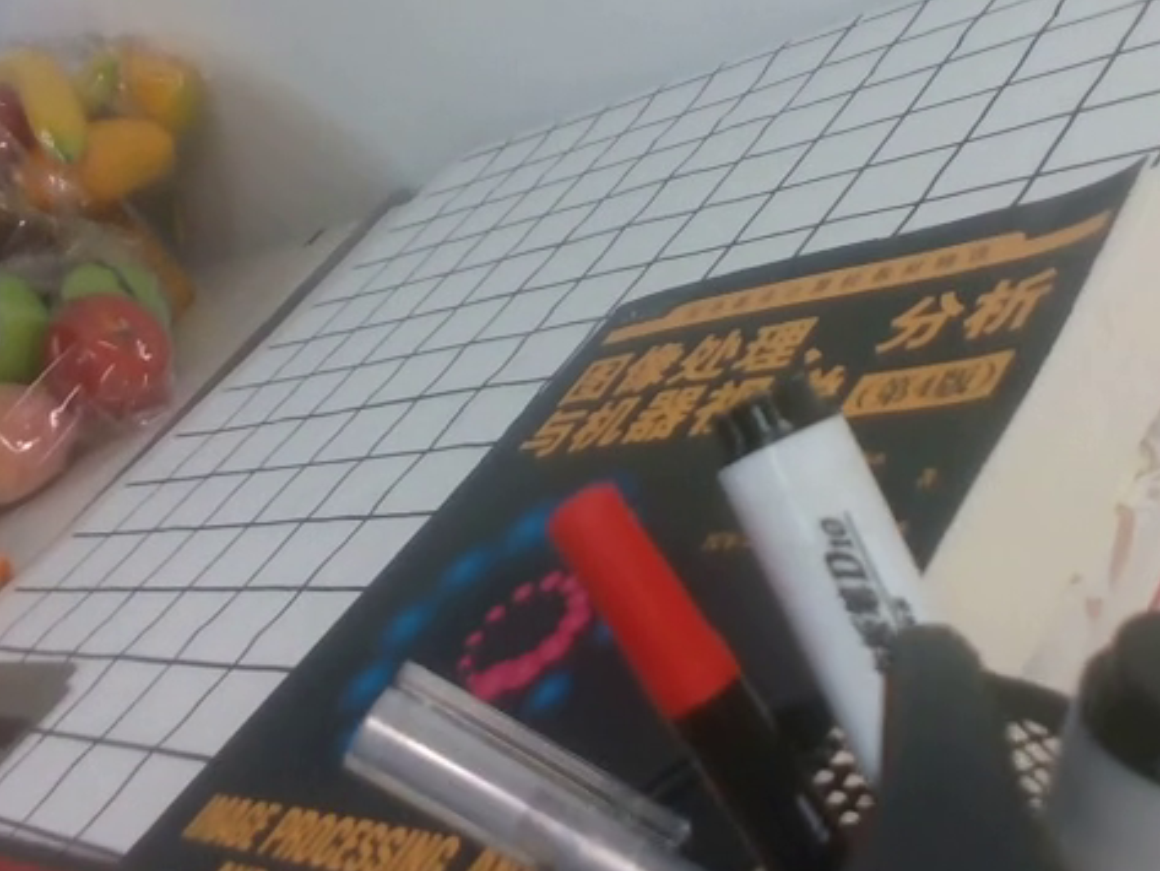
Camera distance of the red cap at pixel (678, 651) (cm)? The depth is 16.1 cm.
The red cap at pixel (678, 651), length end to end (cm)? 2.6 cm or so.
